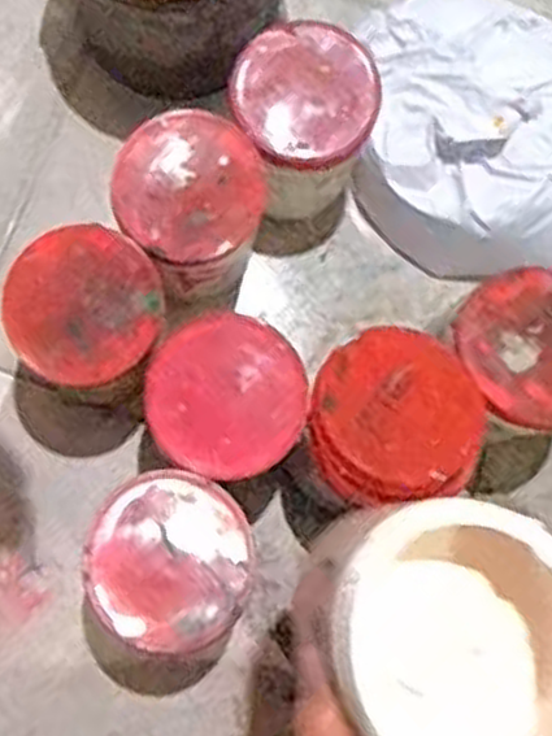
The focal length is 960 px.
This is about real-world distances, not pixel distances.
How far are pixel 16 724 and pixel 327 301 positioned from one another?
14.75 inches

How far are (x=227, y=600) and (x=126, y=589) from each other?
5.8 centimetres

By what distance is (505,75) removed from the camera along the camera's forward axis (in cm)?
72.5

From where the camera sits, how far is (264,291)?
2.473 ft

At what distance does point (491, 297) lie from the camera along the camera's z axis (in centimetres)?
62.9

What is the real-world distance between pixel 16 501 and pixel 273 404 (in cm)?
23.9

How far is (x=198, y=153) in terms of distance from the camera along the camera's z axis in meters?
0.608

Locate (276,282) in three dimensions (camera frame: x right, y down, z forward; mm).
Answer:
(-1, -69, 758)

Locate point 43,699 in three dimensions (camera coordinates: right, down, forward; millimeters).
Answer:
(-164, 226, 705)

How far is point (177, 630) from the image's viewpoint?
1.877 ft

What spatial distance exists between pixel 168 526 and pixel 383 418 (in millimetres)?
142

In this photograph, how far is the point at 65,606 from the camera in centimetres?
71.3

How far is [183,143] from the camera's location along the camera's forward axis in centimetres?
60.5

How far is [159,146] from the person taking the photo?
60.2 cm

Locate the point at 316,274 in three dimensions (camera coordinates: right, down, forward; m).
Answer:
(0.031, -0.076, 0.765)

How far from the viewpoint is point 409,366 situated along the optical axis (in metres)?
0.599
